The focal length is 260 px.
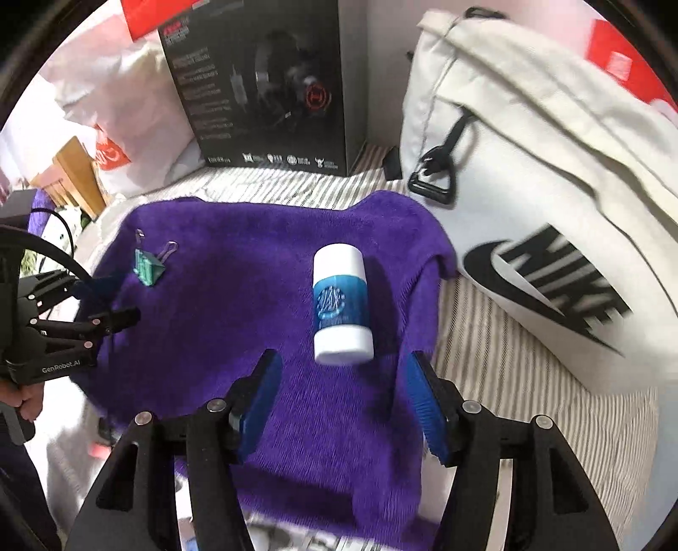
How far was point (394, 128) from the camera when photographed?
0.282 meters

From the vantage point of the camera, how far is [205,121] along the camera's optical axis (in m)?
0.238

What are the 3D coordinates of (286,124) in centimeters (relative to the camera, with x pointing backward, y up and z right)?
(-22.9, 17.0, -6.0)

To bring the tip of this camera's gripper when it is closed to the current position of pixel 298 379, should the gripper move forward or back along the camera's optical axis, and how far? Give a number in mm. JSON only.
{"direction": "forward", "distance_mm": 36}

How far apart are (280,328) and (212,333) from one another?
57 mm

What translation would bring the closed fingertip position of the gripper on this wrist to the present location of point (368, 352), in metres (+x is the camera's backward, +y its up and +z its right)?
(-0.016, 0.000, 0.013)

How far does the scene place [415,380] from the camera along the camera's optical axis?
100mm

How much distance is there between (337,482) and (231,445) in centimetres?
10.5

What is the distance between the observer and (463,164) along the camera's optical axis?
5.25 inches

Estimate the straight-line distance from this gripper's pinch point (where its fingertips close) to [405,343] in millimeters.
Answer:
47

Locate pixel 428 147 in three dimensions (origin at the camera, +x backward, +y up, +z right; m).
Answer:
(-0.148, 0.093, 0.055)

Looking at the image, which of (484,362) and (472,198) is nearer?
(472,198)

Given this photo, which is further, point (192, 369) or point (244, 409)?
point (192, 369)

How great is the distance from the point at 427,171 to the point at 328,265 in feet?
0.299

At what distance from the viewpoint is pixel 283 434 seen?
14.7 centimetres

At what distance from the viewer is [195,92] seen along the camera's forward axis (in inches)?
7.81

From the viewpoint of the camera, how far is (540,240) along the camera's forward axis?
0.390 ft

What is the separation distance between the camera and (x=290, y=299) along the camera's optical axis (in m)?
0.195

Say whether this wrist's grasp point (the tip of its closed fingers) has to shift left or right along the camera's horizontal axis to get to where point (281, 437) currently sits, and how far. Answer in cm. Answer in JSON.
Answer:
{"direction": "left", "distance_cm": 4.2}

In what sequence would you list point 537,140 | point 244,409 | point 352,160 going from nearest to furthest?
point 244,409, point 537,140, point 352,160

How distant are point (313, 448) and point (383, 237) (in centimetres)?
15.4

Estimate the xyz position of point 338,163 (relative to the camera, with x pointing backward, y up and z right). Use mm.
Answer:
(-261, 136, -7)

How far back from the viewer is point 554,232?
4.32 inches

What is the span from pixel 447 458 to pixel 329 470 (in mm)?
104

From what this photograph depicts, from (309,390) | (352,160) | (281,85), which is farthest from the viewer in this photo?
(352,160)

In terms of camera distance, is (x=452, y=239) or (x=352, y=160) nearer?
(x=452, y=239)

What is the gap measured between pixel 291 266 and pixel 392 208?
0.303 ft
